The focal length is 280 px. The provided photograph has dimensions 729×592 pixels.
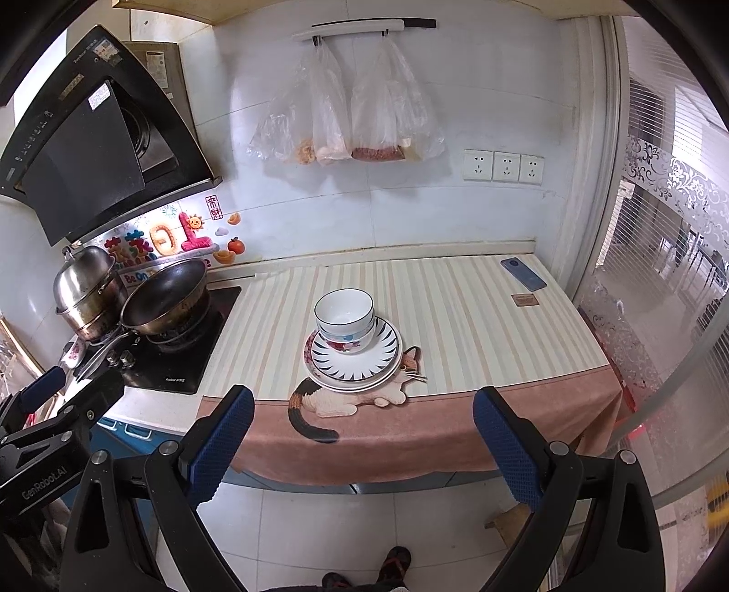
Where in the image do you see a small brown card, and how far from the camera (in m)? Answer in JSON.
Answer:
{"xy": [524, 301], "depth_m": 0.658}

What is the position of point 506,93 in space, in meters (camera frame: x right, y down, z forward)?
(0.364, -0.552, 0.496)

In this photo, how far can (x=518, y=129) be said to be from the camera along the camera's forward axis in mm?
563

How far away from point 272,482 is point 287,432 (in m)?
0.506

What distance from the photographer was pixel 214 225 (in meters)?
0.759

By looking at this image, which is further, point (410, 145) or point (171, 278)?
point (171, 278)

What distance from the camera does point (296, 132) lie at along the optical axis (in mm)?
532

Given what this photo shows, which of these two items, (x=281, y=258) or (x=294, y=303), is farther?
(x=281, y=258)

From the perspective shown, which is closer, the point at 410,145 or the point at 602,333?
the point at 410,145

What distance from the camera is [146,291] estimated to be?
67.3 centimetres

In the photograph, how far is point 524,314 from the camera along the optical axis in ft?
2.044

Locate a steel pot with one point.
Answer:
[89,292]

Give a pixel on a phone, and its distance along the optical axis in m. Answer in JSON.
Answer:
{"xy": [523, 273], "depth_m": 0.737}

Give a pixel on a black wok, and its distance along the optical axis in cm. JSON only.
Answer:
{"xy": [166, 296], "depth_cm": 70.4}

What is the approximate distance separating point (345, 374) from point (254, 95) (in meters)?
0.695

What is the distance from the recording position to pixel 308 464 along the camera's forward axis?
0.499 metres

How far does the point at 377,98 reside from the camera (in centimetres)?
49.1

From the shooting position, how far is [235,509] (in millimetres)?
919

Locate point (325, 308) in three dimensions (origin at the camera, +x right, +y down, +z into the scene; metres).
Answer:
(-0.075, 0.001, 0.547)

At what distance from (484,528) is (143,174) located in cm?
167.8

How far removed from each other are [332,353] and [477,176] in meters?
0.599
